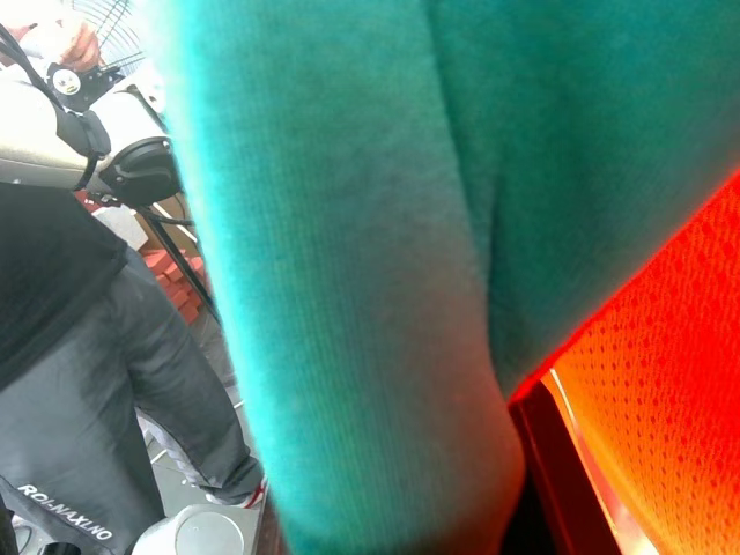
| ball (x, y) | Can't see any ball |
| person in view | YES |
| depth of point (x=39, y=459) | 58.1cm |
